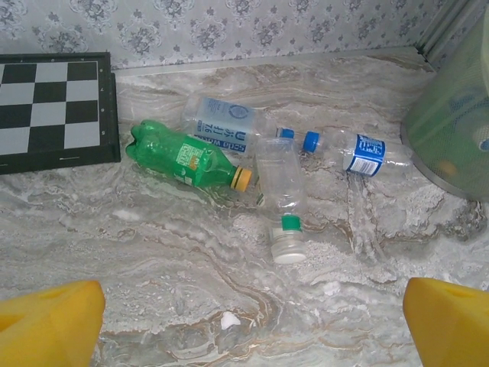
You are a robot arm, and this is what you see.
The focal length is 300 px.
**If y increases upward from the bottom of the image, is the y of the white cap seen at x=289, y=253 minus the y of the blue label seen at x=367, y=153 negative or positive?
1) positive
2) negative**
2

**Pushing the blue label seen at x=367, y=153 away from the green bottle seen at x=179, y=155: right or left, camera view?
1) right
2) left**
1

**If a person looks straight into the lens, is the white cap seen at x=289, y=253 on their left side relative to the blue label seen at x=367, y=153?
1) yes
2) no**
2

**Leave the rightmost of the two items and take the other. Which one gets taken, the white cap seen at x=289, y=253 or the green bottle seen at x=179, y=155?
1) the green bottle
2) the white cap**
1

